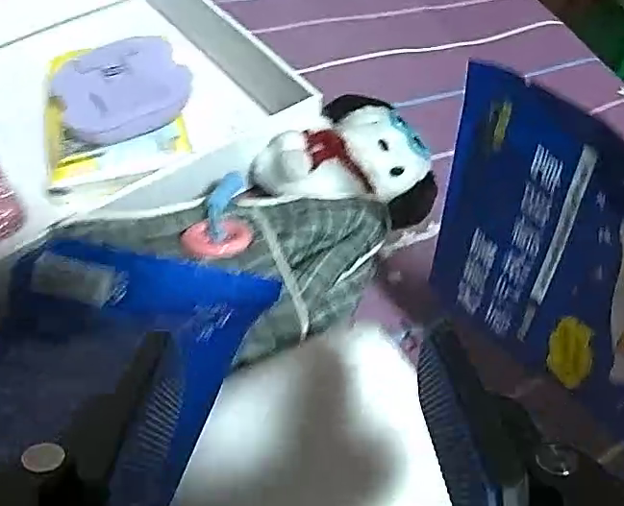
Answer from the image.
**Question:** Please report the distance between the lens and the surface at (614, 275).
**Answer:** 146 millimeters

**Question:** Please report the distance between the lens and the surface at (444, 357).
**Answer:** 108 millimeters

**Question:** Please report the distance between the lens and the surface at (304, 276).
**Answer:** 205 millimeters

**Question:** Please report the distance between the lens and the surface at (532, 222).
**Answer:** 161 millimeters

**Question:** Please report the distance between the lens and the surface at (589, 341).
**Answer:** 162 millimeters

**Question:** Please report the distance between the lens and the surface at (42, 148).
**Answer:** 276 millimeters

